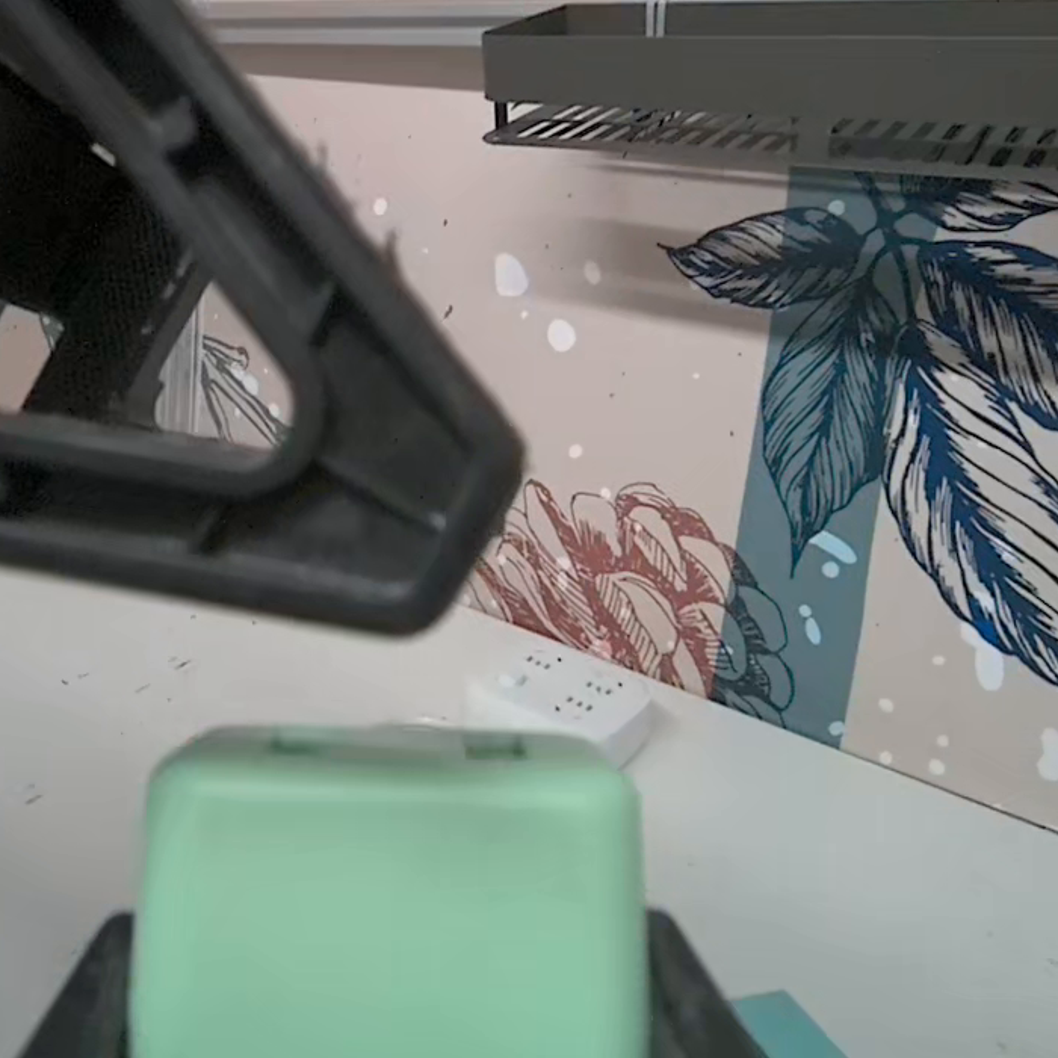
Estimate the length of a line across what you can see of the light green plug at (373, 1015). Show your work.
Physical size ~ 3.9 cm
Edges: (129, 1015), (647, 1015)
Size in the image = 647 - 129 = 518 px
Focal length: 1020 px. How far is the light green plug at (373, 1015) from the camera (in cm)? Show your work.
Depth = focal length * physical size / size in the image = 1020 * 3.9 / 518 = 7.7 cm
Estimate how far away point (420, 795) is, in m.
0.08
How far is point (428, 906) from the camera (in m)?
0.08
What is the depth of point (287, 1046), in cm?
7.6
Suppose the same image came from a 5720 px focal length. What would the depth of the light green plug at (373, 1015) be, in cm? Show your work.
Depth = focal length * physical size / size in the image = 5720 * 3.9 / 518 = 43.1 cm
